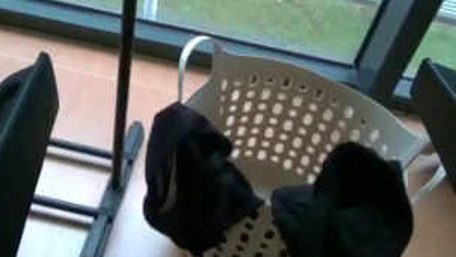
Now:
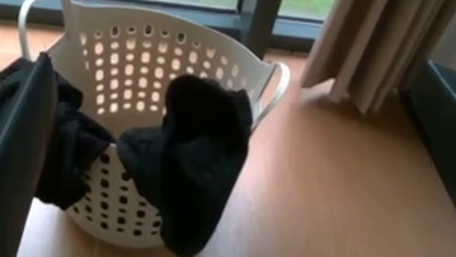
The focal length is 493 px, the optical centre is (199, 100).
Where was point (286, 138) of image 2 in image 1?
hidden
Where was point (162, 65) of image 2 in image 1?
[293, 118]
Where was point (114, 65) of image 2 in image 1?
[245, 113]
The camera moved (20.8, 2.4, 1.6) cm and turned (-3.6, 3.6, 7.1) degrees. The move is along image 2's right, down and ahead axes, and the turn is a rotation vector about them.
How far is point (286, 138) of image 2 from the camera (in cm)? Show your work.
In image 1: hidden, so can't triangulate
Estimated depth ≈ 120.1 cm
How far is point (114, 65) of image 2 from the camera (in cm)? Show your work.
In image 1: (245, 113)
Lens distortion: small
Corrected for the turn = (245, 113) rotated by (3.6, -3.6, -7.1) degrees = (213, 78)
Shift in x = 213 − 114 = 99 px
Pixels from centre = 213 − 199 = 14 px
Depth = (focal length × move right − pixels from centre × move ahead) ÷ shift = (493 × 20.8 − 14 × 1.6) ÷ 99 = (10254.4 − 22.4) ÷ 99 = 10232 ÷ 99 = 103.4 cm
